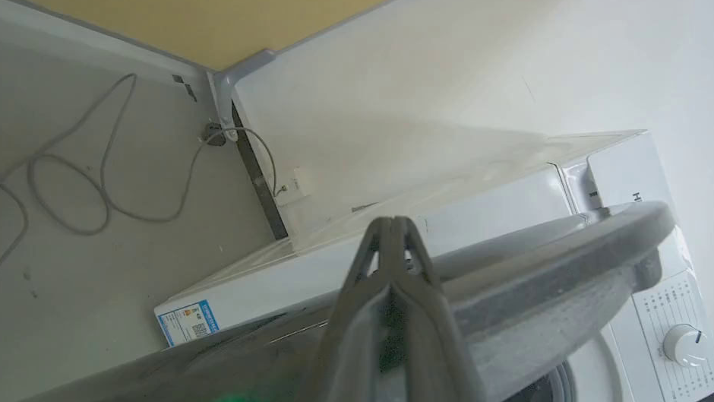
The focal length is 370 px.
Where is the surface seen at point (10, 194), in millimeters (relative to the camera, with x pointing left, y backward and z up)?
(500, -575, 10)

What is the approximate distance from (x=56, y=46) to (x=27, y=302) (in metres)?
0.467

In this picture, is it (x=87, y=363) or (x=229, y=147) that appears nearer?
(x=87, y=363)

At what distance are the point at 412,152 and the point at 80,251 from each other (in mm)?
755

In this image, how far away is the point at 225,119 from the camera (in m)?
1.116

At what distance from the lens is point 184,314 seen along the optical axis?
0.699m

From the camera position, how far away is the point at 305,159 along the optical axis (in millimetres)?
1157

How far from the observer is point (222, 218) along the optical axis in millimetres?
959

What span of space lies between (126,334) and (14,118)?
382 millimetres

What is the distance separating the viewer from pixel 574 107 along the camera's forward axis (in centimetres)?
87.7

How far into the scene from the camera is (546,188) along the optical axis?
49.8 cm

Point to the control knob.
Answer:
(681, 341)

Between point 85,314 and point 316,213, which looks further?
point 316,213

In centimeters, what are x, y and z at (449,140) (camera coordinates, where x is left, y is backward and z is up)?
(-25.3, -100.1, 16.5)

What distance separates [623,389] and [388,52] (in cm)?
93.2

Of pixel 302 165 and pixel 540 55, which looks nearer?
pixel 540 55

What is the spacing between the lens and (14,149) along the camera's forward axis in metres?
0.601

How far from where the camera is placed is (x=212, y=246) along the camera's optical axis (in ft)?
2.932
